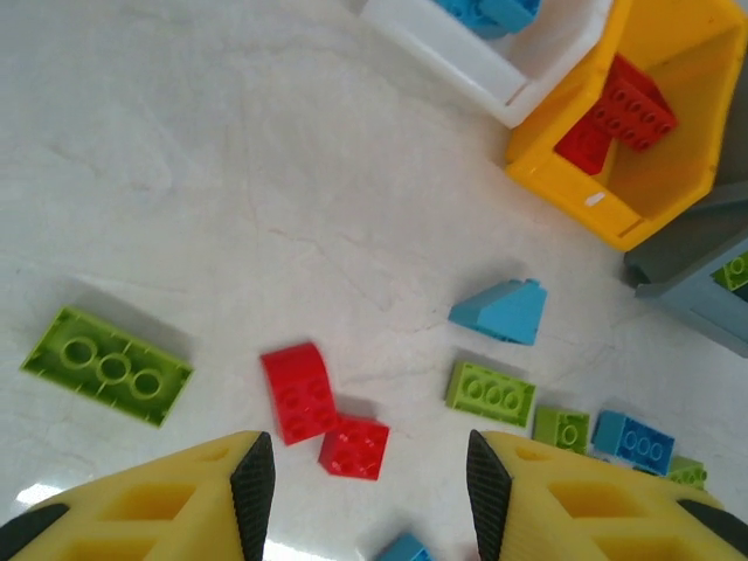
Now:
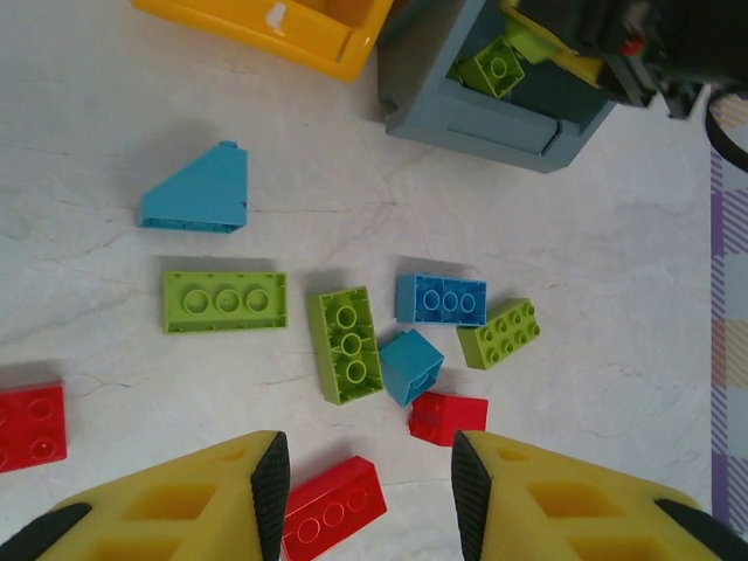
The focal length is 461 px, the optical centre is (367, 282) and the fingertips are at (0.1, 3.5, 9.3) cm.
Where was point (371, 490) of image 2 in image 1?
out of view
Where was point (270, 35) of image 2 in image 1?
[581, 209]
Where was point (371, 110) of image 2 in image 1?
[617, 269]
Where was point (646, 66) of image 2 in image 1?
out of view
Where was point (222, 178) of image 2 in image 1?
[527, 308]
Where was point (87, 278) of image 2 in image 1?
[410, 349]
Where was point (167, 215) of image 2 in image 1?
[490, 327]
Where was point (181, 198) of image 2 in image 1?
[501, 316]
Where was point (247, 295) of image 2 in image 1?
[506, 394]
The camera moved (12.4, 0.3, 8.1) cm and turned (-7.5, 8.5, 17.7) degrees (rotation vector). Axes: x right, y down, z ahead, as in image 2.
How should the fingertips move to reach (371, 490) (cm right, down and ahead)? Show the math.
In image 1: out of view, so can't triangulate
Depth ≈ 26.7 cm
Right of the camera ≈ 0.2 cm
Down from the camera ≈ 12.2 cm
Offset = (right, down, depth) - fingertips = (0.2, 12.2, 26.7) - (0.1, 3.5, 9.3) = (0.1, 8.7, 17.4) cm
Is that point where the fingertips would close? no
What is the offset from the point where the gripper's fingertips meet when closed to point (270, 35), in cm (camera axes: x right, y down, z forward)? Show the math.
In image 1: (581, 209)
Lens distortion: small
Corrected for the turn = (581, 209) rotated by (7.5, -8.5, -17.7) degrees = (470, 101)
Disparity in x = 470 - 270 = 200 px
Pixels from centre = 470 - 367 = 103 px
Depth = (focal length × move right - pixels from centre × move ahead) / disparity = (461 × 12.4 - 103 × 8.1) / 200 = (5716.4 - 834.3) / 200 = 4882.1 / 200 = 24.4 cm
Right of the camera = (x - centre x) × depth / focal length = (270 - 367) × 24.4 / 461 = -5.1 cm
Down from the camera = (y - centre y) × depth / focal length = (35 - 282) × 24.4 / 461 = -13.1 cm
Offset = (right, down, depth) - fingertips = (-5.1, -13.1, 24.4) - (0.1, 3.5, 9.3) = (-5.2, -16.6, 15.1) cm
Is that point where the fingertips would close? no
